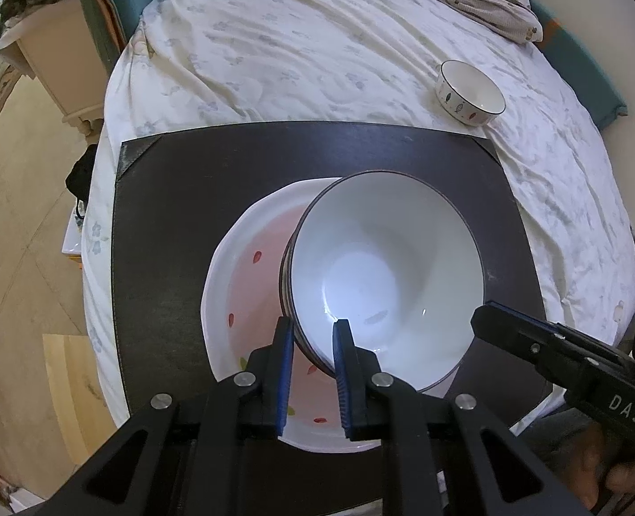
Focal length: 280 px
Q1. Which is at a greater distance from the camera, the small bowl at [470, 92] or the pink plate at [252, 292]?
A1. small bowl

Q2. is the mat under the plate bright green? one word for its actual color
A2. Black

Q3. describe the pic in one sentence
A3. A two-fingered black gripper is over white bowls sitting on a pink and white plate on a dark mat, with a small bowl farther back on a floral white cloth.

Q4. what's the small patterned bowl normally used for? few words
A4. holding small food portions

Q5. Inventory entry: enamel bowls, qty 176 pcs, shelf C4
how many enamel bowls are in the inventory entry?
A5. The entry lists 176 pcs of enamel bowls.

